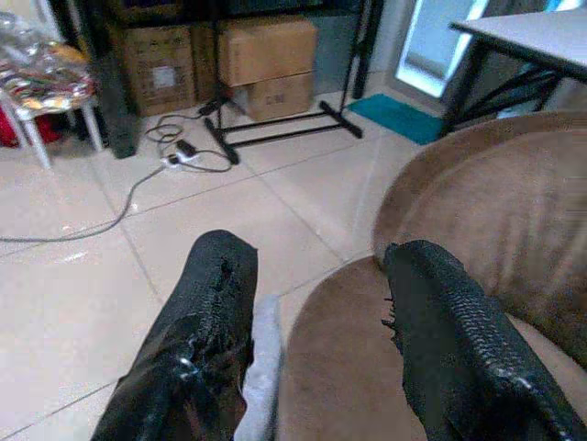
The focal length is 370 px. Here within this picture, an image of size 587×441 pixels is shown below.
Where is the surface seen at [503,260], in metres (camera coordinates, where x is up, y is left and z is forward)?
(-0.070, -0.352, 0.626)

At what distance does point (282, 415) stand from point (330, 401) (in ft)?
0.24

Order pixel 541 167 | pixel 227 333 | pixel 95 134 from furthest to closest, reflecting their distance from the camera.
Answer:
pixel 95 134 > pixel 541 167 > pixel 227 333

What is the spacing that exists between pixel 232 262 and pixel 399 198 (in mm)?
592

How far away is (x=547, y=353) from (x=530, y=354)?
2.270ft

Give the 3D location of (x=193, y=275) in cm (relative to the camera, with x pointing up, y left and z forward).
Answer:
(-1.2, 2.1, 7.6)

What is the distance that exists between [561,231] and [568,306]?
12.7 cm

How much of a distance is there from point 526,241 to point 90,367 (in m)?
0.98

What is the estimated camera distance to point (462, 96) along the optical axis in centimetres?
92.6

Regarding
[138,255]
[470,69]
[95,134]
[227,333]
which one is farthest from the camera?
[95,134]

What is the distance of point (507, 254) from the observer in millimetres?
619

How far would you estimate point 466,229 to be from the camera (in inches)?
23.93

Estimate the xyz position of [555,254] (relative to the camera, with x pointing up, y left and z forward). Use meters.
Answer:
(-0.056, -0.416, 0.594)

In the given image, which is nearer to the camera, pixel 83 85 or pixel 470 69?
pixel 470 69

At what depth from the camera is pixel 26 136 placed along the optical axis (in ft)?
5.00

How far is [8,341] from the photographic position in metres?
0.93

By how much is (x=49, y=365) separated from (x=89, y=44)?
1.01 meters

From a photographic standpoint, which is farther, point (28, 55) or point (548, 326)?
point (28, 55)

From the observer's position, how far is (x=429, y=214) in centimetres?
60.6

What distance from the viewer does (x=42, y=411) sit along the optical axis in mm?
829

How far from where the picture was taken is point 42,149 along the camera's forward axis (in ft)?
4.58

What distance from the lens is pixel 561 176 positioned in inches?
22.26
